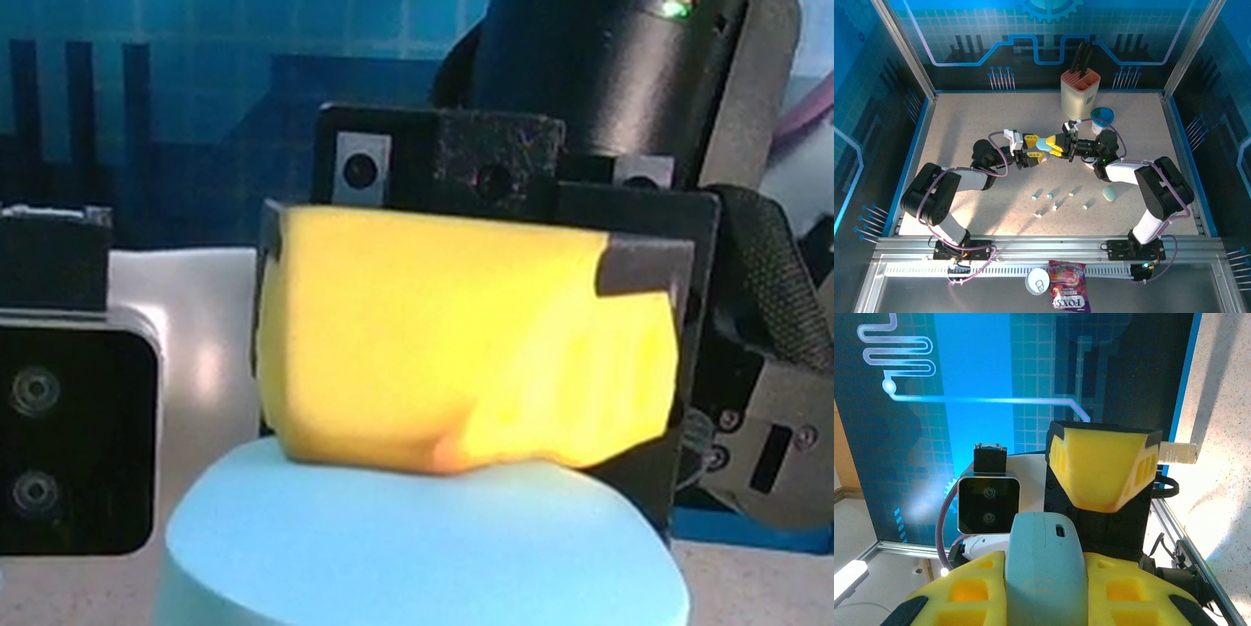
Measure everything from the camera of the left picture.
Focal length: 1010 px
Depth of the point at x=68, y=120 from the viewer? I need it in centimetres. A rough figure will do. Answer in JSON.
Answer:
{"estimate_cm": 74}
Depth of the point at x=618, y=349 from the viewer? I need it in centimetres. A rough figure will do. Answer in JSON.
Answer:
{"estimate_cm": 11}
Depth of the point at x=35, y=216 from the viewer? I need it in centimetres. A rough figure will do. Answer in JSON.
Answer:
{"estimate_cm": 17}
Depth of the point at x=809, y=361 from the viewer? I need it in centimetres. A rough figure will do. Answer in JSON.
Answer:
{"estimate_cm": 24}
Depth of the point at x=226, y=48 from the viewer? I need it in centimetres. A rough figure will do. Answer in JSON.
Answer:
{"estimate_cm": 71}
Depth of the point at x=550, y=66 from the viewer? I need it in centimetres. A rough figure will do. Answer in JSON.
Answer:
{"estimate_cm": 22}
